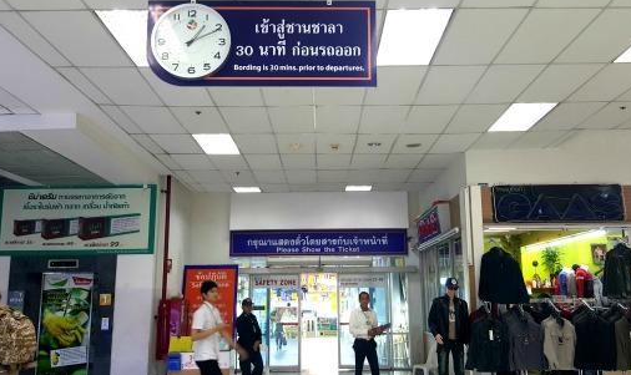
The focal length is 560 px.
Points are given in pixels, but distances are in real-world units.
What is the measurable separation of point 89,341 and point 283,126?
481 cm

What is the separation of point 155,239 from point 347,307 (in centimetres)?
416

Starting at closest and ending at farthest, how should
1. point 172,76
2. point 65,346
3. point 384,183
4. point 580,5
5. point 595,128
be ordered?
1. point 172,76
2. point 580,5
3. point 595,128
4. point 65,346
5. point 384,183

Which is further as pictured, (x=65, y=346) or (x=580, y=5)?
(x=65, y=346)

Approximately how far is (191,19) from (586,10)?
2962 millimetres

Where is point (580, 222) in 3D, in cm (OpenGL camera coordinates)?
(355, -47, -752)

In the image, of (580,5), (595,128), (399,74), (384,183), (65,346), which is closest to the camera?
(580,5)

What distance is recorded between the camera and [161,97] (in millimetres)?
5799

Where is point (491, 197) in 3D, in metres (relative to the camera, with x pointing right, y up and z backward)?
(2.39, -0.14, -7.61)

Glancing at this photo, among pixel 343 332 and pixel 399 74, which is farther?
pixel 343 332

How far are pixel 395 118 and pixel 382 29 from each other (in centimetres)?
221

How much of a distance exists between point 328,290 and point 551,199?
5.20 m

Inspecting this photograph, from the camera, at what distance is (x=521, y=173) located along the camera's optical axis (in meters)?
7.85

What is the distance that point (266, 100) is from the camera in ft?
19.4

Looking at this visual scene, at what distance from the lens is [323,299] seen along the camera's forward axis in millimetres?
11506

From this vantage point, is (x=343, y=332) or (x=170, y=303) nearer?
(x=170, y=303)

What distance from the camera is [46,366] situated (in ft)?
28.2

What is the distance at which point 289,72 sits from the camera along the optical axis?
3.12 metres

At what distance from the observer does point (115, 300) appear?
28.3 ft

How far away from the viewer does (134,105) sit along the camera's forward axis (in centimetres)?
602

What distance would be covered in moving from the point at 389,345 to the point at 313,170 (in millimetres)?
4009

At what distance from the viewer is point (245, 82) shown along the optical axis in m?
3.11

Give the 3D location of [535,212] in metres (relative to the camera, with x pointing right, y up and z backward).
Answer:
(2.95, -0.33, -7.53)
